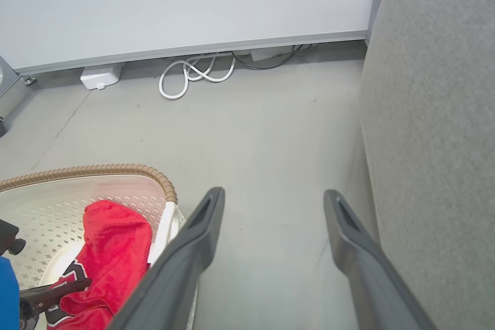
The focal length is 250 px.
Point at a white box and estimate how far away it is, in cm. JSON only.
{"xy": [100, 76], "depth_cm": 64.1}
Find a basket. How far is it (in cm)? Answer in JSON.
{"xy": [39, 201], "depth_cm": 31.3}
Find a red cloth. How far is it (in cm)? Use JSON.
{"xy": [112, 257], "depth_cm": 31.0}
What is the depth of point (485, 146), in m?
0.105
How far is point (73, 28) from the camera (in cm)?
53.9
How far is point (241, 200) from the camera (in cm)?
42.2
